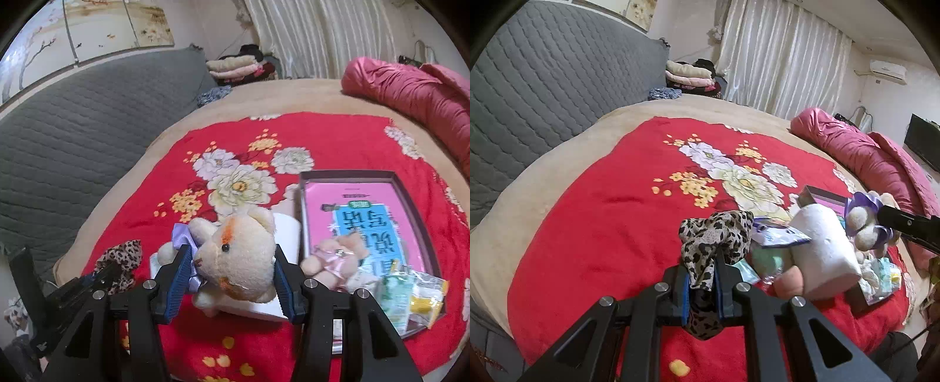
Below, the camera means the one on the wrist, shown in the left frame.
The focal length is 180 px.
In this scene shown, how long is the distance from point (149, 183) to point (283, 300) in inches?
20.66

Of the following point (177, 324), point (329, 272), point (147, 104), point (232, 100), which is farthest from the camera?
point (232, 100)

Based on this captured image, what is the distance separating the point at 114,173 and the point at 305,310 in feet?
2.69

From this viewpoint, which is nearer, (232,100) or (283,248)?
(283,248)

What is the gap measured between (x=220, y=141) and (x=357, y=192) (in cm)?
45.3

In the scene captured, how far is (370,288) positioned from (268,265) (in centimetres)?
17.3

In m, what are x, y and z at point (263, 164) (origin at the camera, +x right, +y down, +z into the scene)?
(0.073, -0.067, 0.454)

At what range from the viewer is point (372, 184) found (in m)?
0.29

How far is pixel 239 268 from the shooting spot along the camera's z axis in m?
0.09

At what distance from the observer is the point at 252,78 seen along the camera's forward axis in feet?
5.27

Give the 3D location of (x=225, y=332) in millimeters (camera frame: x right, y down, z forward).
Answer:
(-12, 180, 182)

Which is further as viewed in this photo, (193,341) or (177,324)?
(177,324)

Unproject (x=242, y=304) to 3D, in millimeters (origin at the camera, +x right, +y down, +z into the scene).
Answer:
(8, 108, 151)

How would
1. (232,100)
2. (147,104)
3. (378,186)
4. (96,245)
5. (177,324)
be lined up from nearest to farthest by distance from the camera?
(177,324), (378,186), (96,245), (147,104), (232,100)

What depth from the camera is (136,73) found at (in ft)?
2.55

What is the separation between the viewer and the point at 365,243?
0.22m

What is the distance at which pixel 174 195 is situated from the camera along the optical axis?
435mm

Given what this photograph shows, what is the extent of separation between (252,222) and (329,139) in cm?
47.5

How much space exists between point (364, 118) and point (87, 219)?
1.10 m

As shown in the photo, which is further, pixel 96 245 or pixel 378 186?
pixel 96 245

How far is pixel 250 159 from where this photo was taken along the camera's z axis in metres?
0.49

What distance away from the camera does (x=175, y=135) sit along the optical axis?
80.4 centimetres

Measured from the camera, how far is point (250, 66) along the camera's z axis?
1526 millimetres
